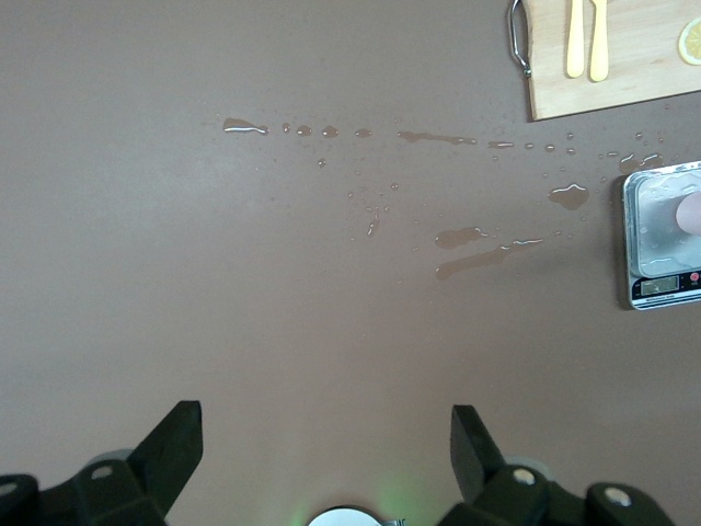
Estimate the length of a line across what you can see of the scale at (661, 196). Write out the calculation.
Real size ≈ 20.1 cm
Opposite edges: (662, 168), (662, 306)
Size in pixels = 306 - 168 = 138 px
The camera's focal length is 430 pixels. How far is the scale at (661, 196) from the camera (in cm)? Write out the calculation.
Depth = focal length · real size / size in pixels = 430 · 20.1 / 138 = 62.6 cm
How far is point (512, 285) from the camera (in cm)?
64.0
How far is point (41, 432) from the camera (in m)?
0.687
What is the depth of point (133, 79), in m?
0.582
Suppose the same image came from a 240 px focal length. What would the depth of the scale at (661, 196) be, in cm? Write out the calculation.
Depth = focal length · real size / size in pixels = 240 · 20.1 / 138 = 35.0 cm
